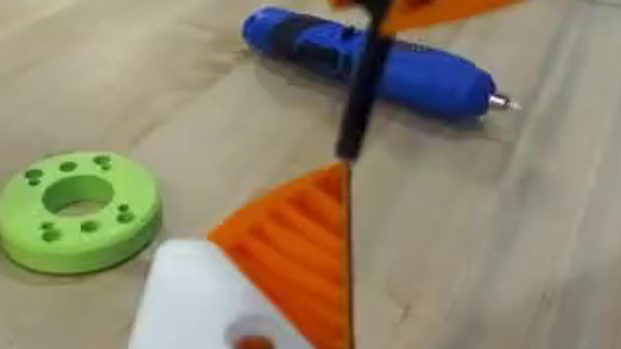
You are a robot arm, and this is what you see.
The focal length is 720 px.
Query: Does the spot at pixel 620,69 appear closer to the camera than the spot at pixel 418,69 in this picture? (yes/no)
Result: No
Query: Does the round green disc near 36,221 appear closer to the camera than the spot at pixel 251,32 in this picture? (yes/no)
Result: Yes
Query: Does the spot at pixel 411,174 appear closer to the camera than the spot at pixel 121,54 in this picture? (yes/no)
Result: Yes
